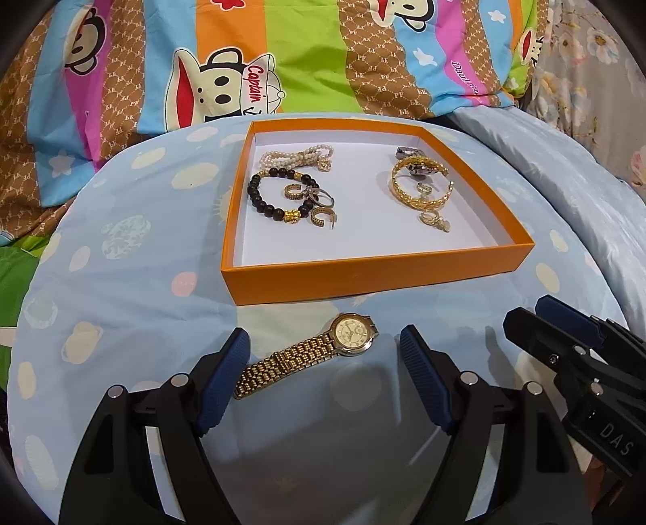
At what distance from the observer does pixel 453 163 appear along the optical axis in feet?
0.72

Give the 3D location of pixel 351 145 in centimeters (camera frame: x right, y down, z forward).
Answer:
(3.3, -13.4, 26.3)

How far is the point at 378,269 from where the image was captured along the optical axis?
0.12 metres

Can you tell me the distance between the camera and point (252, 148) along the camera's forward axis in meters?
0.23

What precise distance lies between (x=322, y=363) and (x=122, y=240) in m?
0.18

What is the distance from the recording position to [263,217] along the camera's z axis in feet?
0.58

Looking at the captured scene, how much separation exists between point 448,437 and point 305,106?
0.48m

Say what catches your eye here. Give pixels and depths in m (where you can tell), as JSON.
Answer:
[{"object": "orange box", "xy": [376, 271], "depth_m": 0.123}, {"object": "gold watch", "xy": [311, 353], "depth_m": 0.116}, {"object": "striped cartoon blanket", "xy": [242, 61], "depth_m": 0.320}, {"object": "light blue spotted cloth", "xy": [121, 291], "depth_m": 0.129}, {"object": "silver watch", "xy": [403, 152]}, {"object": "pearl bracelet", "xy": [297, 158]}]

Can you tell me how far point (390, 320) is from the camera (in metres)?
0.13

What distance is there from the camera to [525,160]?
0.28 metres

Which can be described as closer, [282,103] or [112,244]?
[112,244]

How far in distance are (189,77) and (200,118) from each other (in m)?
0.08

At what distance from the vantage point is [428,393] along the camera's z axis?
7.6 centimetres

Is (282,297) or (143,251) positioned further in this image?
(143,251)

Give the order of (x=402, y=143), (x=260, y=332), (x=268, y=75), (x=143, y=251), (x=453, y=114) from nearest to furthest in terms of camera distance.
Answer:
(x=260, y=332) < (x=143, y=251) < (x=402, y=143) < (x=268, y=75) < (x=453, y=114)

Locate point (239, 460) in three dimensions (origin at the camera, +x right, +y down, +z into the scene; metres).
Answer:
(-0.037, 0.089, 0.081)

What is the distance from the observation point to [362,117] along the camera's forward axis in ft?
1.12

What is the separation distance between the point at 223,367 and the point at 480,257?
0.15m
